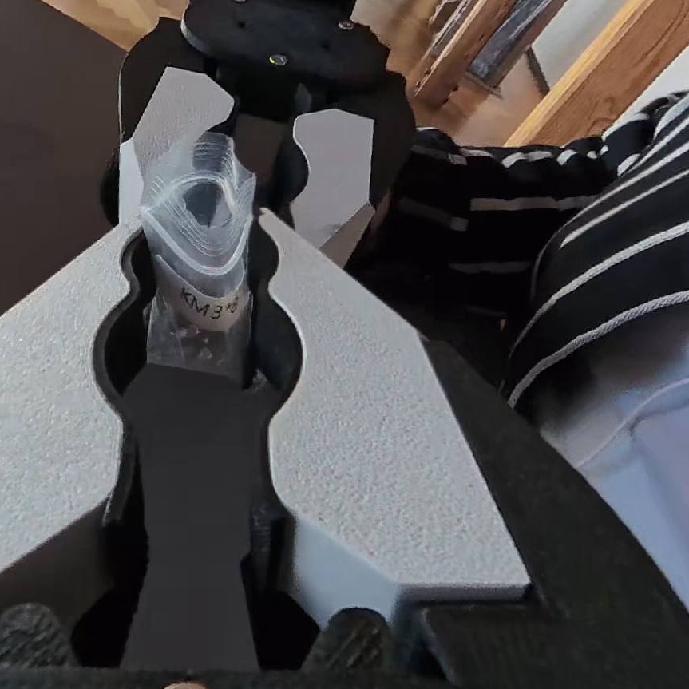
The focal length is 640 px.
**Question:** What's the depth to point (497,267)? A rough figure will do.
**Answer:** About 39 centimeters.

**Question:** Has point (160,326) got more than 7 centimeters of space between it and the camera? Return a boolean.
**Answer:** True

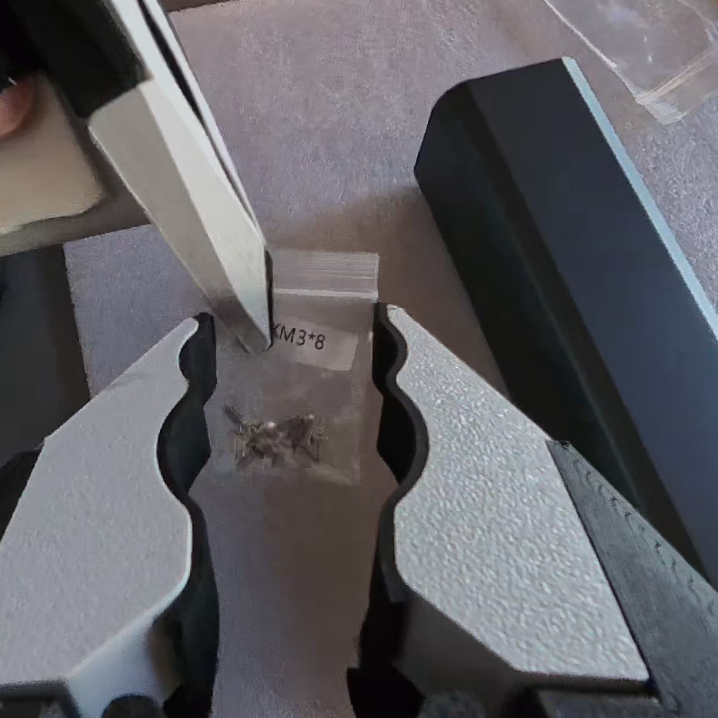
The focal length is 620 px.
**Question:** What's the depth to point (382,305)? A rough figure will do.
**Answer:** About 14 centimeters.

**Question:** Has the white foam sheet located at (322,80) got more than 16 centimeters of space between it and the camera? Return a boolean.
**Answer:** True

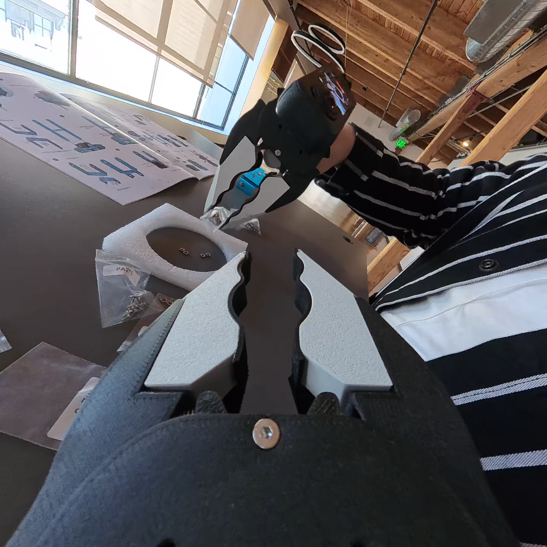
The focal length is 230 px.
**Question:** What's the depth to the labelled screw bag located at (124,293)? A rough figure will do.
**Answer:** About 17 centimeters.

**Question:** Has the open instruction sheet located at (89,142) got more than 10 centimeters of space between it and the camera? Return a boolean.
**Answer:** True

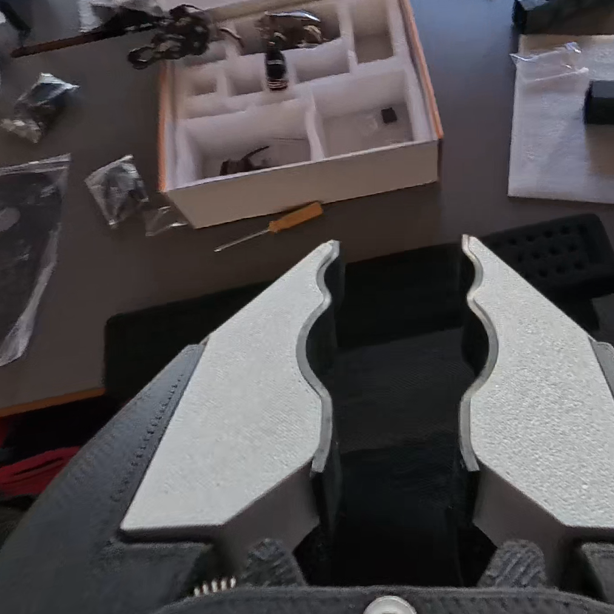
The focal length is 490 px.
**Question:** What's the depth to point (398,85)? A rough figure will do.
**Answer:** About 62 centimeters.

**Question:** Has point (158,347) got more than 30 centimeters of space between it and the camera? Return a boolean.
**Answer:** True

